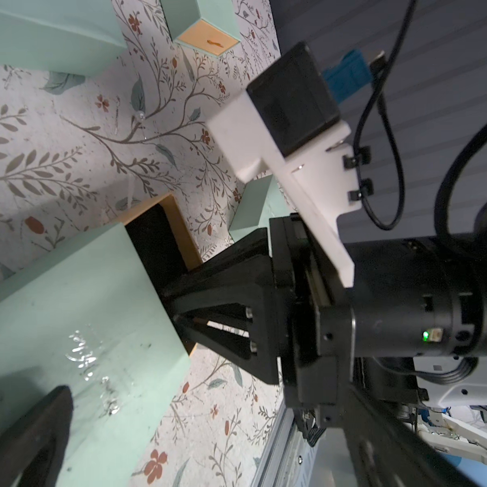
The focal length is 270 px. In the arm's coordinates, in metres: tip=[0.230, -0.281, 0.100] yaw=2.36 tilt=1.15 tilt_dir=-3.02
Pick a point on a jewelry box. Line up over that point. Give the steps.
Jewelry box: at (19, 337)
Going straight down, the gripper lands at: (120, 387)
Gap right in the picture ≈ -0.045 m
Gap up in the picture ≈ 0.019 m
Picture right, in the arm's axes = (cos(yaw), sin(yaw)) = (cos(2.36), sin(2.36)) = (-0.710, 0.704)
Picture up, in the arm's axes = (-sin(yaw), cos(yaw)) = (-0.704, -0.710)
Move = gap right × picture right + gap up × picture up = -0.045 × (-0.710, 0.704) + 0.019 × (-0.704, -0.710) = (0.019, -0.045) m
New position = tip + move = (0.230, -0.281) + (0.019, -0.045) = (0.249, -0.326) m
Distance to move = √(0.019² + (-0.045)²) = 0.049 m
Lined up to begin with (within 0.02 m)? 0.049 ≥ 0.02, so no
